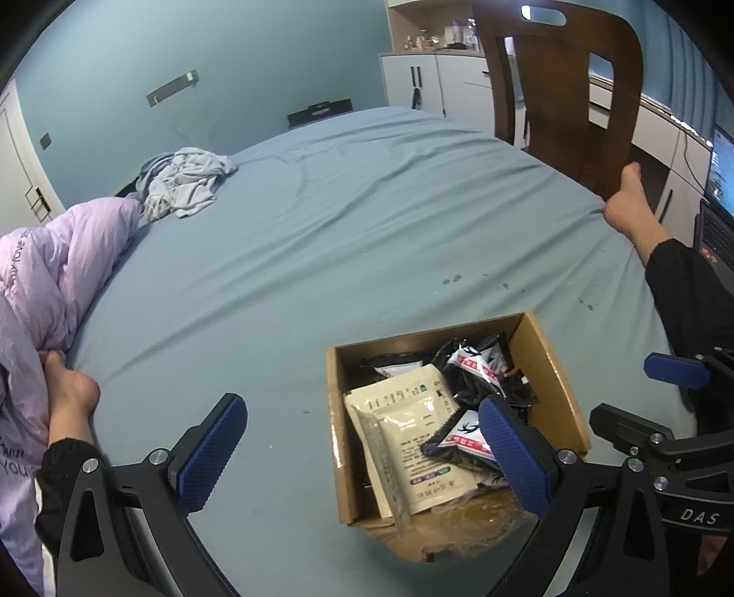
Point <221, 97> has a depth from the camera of 119.1 cm.
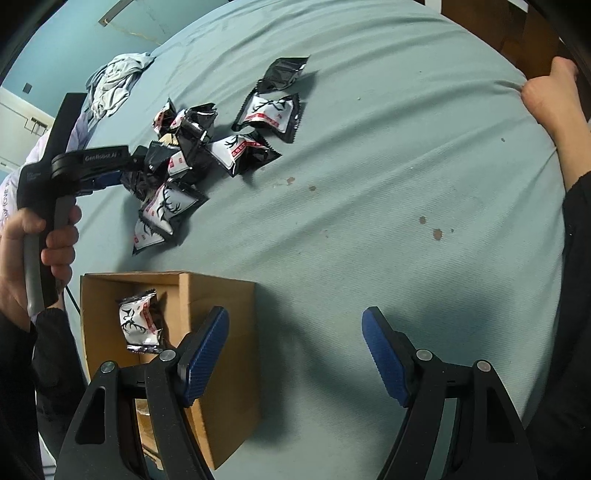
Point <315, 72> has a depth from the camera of 20.7 cm.
